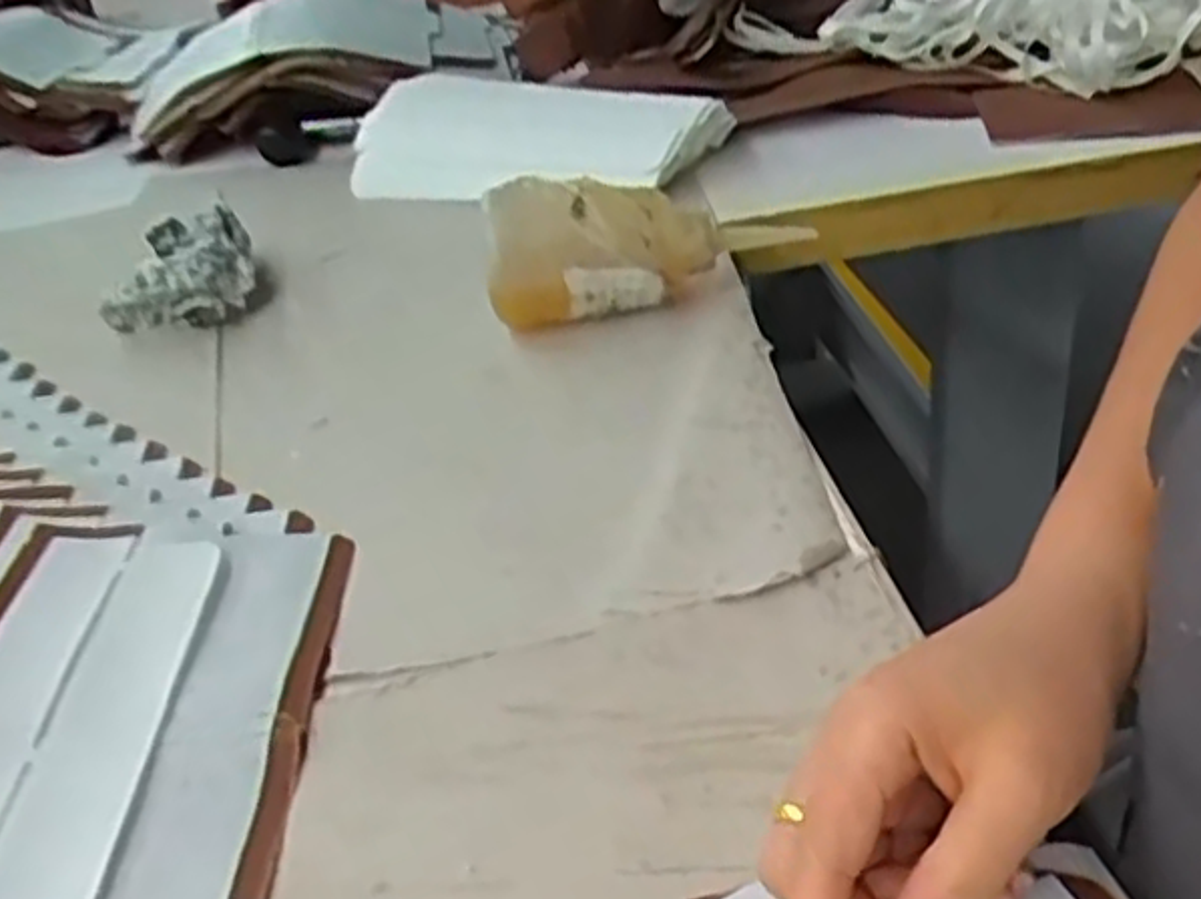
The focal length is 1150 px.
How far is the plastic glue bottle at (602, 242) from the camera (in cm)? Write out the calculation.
Endpoints: (489, 258), (720, 251)
Actual size ~ 11.3 cm
Apparent size = sqrt((720 - 489)**2 + (258 - 251)**2) = 231 px
Depth = focal length * actual size / apparent size = 1150 * 11.3 / 231 = 56.3 cm
